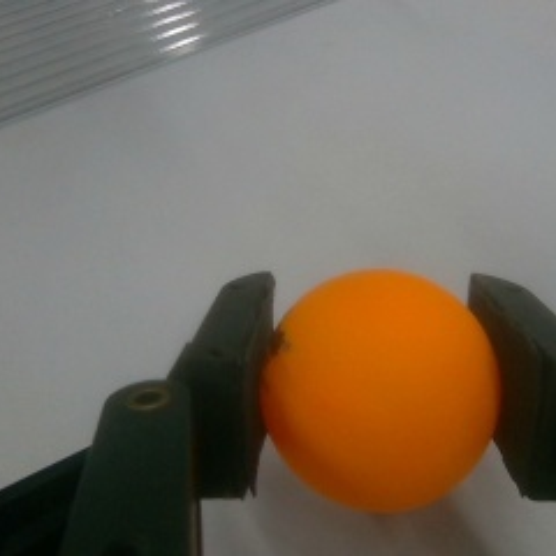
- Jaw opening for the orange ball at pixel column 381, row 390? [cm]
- roughly 3 centimeters
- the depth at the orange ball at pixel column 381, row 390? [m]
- Around 0.06 meters.
